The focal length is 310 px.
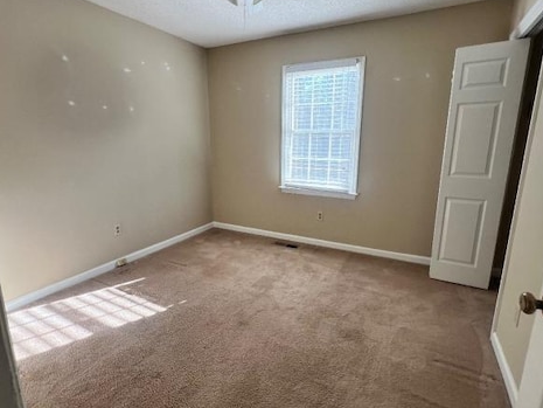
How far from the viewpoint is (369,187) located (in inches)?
138

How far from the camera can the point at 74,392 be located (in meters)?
1.63

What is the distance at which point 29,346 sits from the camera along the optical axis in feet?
6.46

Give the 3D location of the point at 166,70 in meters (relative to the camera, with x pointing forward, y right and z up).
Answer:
(3.53, -1.20, 1.50)

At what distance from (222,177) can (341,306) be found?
2.57m

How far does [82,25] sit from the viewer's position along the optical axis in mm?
2662

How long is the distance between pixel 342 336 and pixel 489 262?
5.21 feet

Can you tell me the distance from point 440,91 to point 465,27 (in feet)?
1.78

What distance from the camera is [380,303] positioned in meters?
2.59

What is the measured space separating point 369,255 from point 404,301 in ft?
3.29

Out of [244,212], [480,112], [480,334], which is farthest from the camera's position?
[244,212]

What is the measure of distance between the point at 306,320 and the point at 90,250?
7.00ft

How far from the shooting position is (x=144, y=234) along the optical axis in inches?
137

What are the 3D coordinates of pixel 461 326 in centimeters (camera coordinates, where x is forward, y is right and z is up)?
(228, 137, -89)

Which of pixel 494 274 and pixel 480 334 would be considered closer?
pixel 480 334

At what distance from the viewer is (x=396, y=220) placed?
3421mm

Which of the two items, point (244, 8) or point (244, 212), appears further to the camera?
point (244, 212)

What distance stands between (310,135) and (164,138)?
1.71 metres

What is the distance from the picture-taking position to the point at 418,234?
334 centimetres

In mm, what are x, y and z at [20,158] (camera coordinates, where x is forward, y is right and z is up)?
(2329, -1921, 346)

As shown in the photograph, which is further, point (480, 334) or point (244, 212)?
point (244, 212)

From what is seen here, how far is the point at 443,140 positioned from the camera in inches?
122

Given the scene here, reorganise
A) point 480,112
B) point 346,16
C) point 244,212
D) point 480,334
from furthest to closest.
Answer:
1. point 244,212
2. point 346,16
3. point 480,112
4. point 480,334
